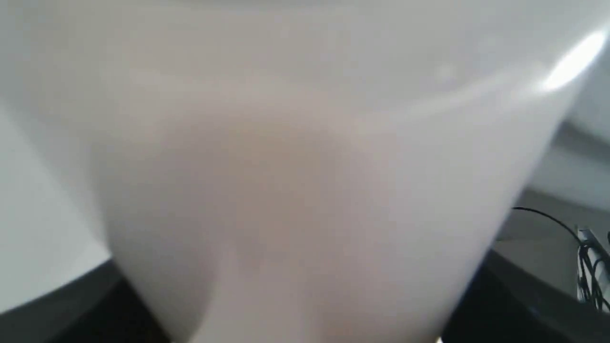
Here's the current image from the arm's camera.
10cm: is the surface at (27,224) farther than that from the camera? yep
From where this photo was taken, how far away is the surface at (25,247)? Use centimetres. 26.3cm
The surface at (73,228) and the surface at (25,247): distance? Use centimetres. 2.9cm
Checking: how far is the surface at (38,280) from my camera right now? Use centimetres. 26.5cm
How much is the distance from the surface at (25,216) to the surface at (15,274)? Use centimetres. 3.5cm
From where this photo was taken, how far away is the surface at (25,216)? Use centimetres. 26.6cm
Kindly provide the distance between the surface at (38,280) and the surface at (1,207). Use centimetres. 5.0cm
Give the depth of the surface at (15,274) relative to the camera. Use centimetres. 25.7cm
